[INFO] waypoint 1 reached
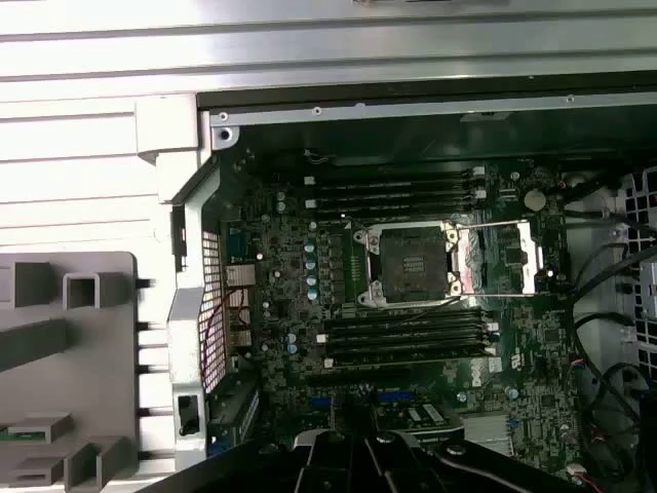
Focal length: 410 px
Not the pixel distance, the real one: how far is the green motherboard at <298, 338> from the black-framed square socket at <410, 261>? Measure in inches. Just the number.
4.7

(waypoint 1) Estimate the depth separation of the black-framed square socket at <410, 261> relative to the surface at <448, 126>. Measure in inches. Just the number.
4.5

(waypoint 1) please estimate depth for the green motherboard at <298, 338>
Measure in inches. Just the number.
14.1

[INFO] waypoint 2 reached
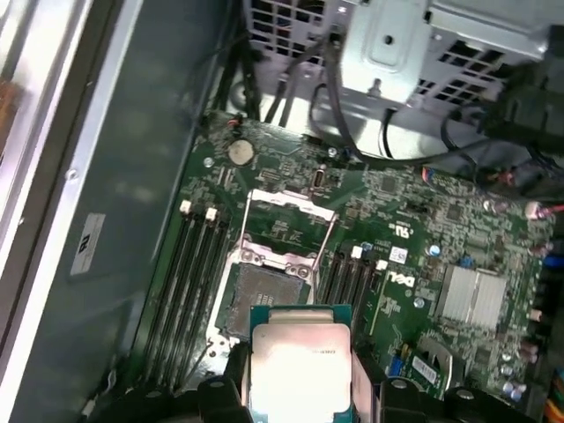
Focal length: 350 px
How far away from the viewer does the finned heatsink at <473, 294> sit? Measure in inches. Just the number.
10.7

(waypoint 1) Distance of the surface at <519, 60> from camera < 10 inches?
no

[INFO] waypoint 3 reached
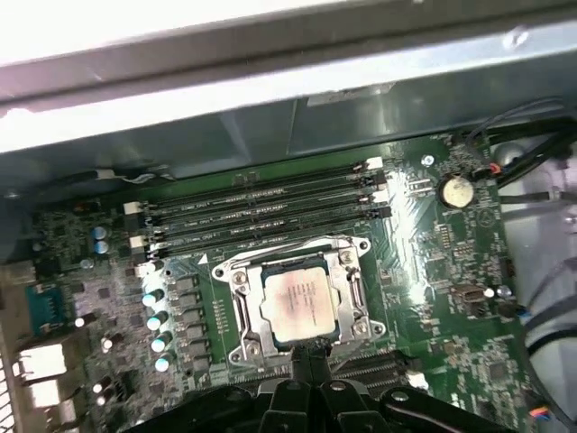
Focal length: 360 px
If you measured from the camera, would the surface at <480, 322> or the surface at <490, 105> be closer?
surface at <490, 105>

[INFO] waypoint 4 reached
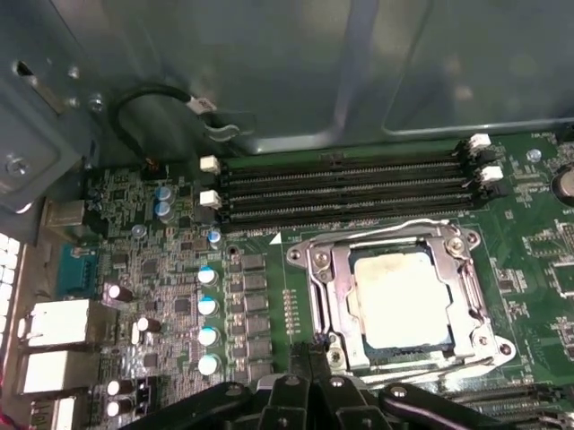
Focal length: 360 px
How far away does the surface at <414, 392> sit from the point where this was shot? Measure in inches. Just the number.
4.1

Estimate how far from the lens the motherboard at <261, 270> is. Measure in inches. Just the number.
7.1

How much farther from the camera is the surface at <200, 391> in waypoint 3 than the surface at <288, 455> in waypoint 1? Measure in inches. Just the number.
4.8

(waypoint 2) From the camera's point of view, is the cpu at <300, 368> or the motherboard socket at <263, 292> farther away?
motherboard socket

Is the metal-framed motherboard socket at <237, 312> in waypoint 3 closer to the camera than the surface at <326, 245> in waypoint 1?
yes

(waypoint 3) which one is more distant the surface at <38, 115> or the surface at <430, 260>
surface at <430, 260>

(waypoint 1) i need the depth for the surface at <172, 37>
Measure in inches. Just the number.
15.1

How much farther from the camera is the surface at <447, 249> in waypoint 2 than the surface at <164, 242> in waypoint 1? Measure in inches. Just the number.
2.3

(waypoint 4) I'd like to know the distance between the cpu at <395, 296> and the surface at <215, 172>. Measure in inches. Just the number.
4.4

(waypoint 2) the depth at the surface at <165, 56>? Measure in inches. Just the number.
7.7

